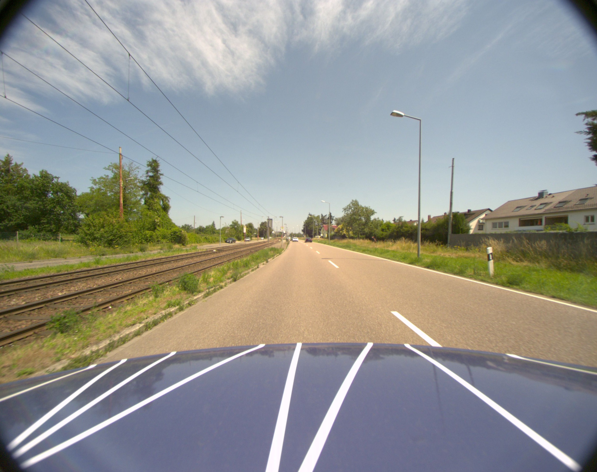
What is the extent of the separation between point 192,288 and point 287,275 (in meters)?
4.31

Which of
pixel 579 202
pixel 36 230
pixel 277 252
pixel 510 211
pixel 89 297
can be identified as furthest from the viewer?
pixel 510 211

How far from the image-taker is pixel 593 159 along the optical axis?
34.9ft

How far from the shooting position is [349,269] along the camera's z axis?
1035 centimetres

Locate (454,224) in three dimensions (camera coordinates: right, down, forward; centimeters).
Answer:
(1735, -160, 2352)

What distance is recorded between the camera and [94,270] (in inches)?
417

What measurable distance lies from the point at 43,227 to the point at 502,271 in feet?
224

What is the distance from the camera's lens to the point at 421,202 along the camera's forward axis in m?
11.9

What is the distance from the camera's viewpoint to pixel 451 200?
23708mm

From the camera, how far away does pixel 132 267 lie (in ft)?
39.0

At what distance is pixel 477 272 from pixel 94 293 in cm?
1350

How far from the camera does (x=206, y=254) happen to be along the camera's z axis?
20.7 m

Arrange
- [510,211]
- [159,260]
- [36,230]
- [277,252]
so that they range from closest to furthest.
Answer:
[159,260] → [277,252] → [36,230] → [510,211]

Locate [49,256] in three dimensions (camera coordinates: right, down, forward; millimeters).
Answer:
(-18301, 1311, 15341)

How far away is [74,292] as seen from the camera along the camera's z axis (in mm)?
6581

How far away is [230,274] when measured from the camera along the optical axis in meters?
8.67

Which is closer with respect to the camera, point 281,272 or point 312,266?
point 281,272

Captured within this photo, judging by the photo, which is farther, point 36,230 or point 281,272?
point 36,230

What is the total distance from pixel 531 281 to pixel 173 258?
19608 mm

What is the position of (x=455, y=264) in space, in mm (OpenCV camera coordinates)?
(8074, 1332, 10870)

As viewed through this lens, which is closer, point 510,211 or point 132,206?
point 132,206

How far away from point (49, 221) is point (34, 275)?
5135 centimetres

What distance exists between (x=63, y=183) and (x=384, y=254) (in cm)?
6282
